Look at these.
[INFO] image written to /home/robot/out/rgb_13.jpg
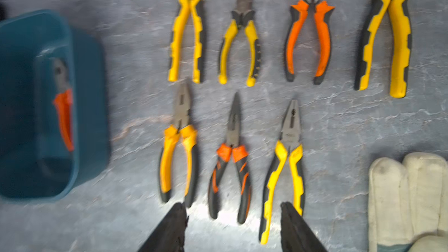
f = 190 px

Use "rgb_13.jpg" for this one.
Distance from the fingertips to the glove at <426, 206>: 25.1 cm.
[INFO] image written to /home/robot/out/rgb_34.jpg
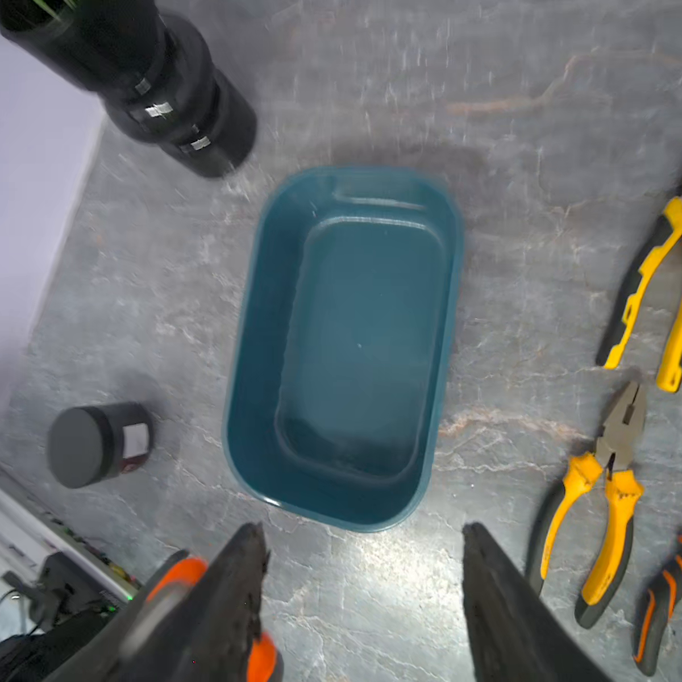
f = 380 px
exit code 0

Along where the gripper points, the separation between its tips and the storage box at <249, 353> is 21.0 cm.
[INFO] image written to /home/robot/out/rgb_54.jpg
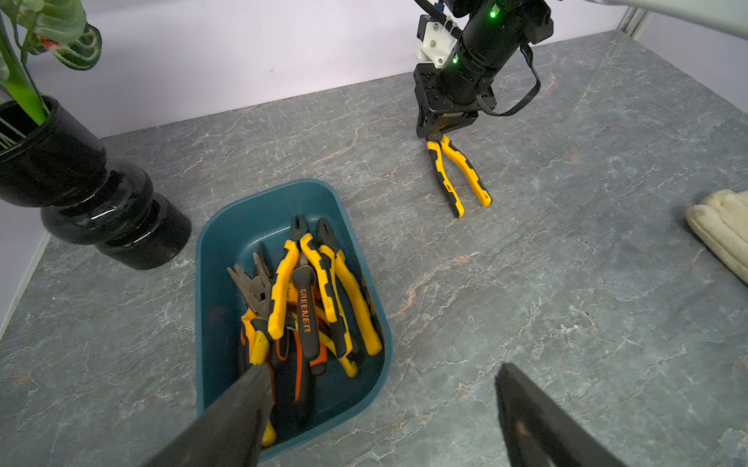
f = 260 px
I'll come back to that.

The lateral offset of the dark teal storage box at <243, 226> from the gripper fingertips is 17.0 cm left.
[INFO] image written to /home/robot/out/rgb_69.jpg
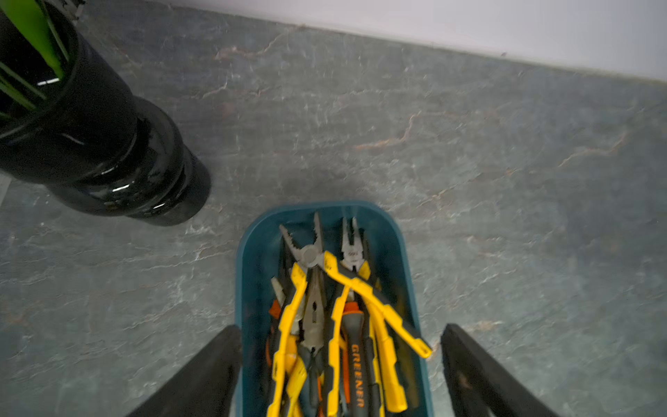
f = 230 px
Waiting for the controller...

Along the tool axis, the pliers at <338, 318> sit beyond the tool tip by 8.9 cm.
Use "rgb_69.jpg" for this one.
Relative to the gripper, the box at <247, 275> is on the left.
